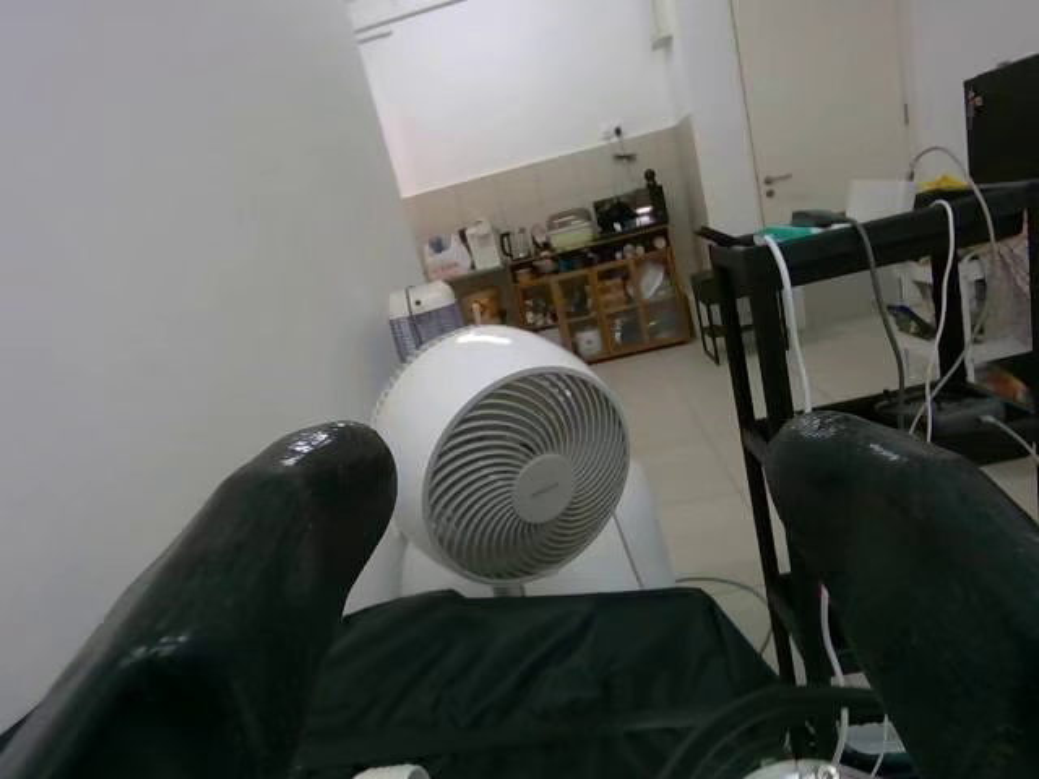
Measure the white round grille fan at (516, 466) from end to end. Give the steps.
Actual size: about 27.8 cm
Opposite edges: (396, 377), (600, 529)
Size in pixels = sqrt((600 - 396)^2 + (529 - 377)^2) = 254 px
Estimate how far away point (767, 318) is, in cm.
84.0
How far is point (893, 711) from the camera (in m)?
0.08
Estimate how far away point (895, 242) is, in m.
0.82
